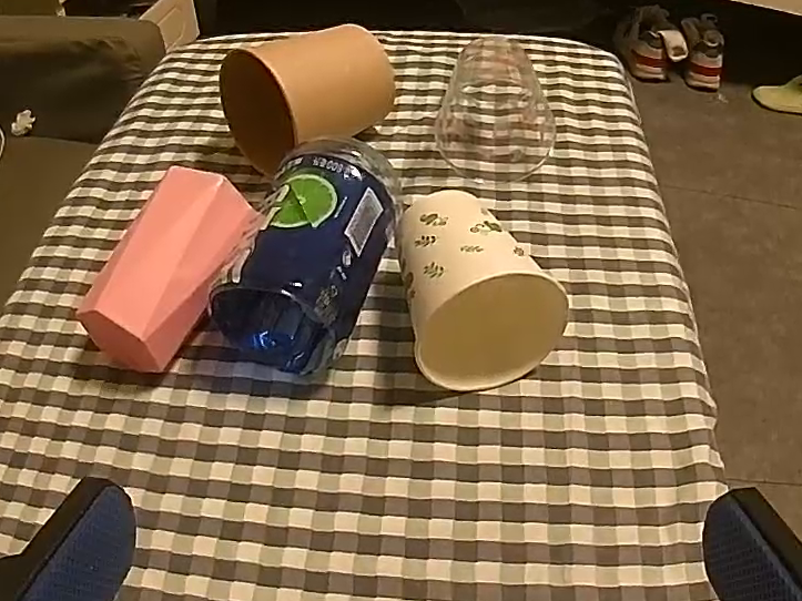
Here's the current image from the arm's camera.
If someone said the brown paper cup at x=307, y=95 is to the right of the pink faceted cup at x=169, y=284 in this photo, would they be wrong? No.
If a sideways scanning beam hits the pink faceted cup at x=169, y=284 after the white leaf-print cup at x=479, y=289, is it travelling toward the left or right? Left.
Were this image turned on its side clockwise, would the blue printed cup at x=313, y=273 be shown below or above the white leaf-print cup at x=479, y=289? Above.
